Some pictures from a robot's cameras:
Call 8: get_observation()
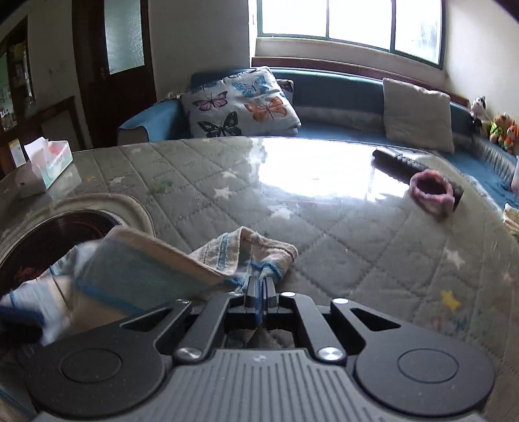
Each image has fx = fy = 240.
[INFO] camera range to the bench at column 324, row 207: 25 cm
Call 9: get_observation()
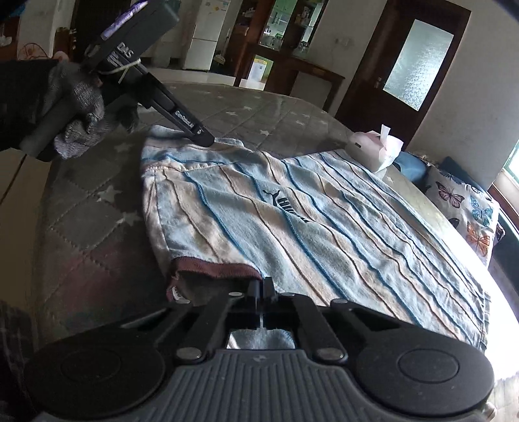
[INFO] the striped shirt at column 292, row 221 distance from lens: 24 cm
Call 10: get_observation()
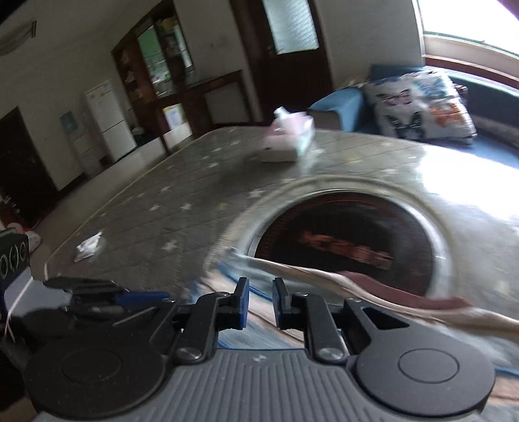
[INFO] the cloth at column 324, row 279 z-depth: 22 cm
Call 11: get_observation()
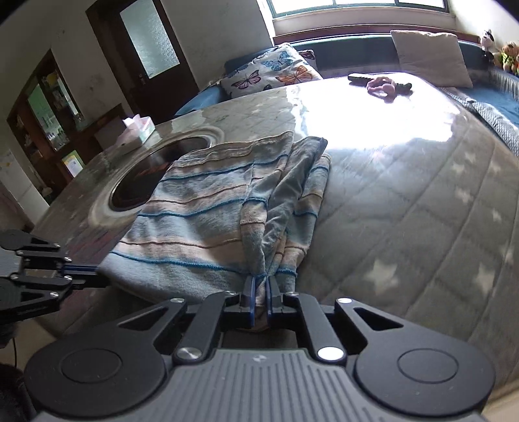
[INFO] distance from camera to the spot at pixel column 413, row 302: 13 cm
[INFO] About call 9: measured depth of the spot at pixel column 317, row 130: 51 cm
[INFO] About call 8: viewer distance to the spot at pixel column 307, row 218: 24 cm
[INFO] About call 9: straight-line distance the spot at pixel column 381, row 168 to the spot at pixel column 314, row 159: 18 cm
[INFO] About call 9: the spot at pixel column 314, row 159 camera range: 36 cm
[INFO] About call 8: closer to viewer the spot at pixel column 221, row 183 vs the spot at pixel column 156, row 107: the spot at pixel column 221, row 183
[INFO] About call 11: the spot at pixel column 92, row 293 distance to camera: 24 cm
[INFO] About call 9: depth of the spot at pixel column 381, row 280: 23 cm
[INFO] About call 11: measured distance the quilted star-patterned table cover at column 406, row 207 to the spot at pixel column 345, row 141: 14 cm
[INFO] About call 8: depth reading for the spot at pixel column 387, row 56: 167 cm
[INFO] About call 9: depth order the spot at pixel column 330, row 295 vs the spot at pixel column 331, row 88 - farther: the spot at pixel column 331, row 88
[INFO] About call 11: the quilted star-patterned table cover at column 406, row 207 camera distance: 19 cm
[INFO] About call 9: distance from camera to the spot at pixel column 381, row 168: 44 cm
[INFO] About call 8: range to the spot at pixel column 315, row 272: 19 cm
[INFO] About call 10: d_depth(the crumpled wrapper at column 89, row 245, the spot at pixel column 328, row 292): 18 cm
